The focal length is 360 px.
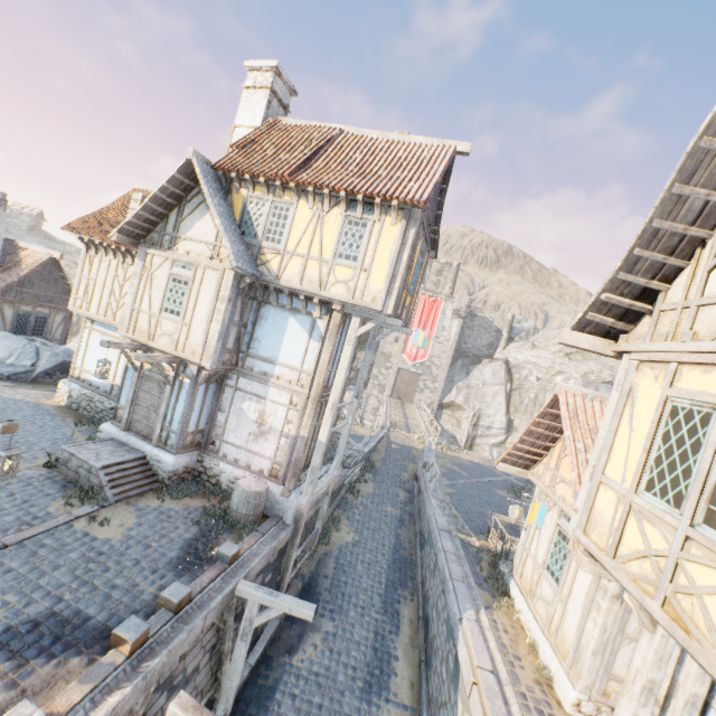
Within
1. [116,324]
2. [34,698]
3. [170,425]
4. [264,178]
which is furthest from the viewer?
[116,324]

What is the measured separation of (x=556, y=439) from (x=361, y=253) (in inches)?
301

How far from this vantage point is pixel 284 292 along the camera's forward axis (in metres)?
10.9

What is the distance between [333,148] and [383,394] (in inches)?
1407

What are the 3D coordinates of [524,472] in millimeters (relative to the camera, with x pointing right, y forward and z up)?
(5271, 11359, -3639)

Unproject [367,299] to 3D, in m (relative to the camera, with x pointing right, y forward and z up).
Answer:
(0.27, 10.11, 1.66)

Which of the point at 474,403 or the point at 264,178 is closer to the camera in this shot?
the point at 264,178

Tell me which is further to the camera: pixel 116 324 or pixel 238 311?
pixel 116 324

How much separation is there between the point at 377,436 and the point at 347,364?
1484cm

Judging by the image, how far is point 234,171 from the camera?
35.4 ft

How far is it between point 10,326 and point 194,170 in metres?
16.3

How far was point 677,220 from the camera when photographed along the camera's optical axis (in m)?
4.62

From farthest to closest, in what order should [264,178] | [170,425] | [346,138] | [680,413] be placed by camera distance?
[346,138]
[170,425]
[264,178]
[680,413]

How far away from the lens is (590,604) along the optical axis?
7.52 metres

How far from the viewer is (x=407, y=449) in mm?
24984

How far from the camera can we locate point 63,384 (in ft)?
49.6

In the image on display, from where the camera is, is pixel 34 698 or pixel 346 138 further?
pixel 346 138

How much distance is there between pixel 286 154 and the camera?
38.2ft

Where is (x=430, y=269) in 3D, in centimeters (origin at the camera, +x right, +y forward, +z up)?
(999, 4956, 1231)

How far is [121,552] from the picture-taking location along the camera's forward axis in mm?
8031

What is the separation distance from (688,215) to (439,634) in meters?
11.4

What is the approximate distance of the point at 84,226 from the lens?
14.2 meters

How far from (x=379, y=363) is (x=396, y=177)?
3549 centimetres
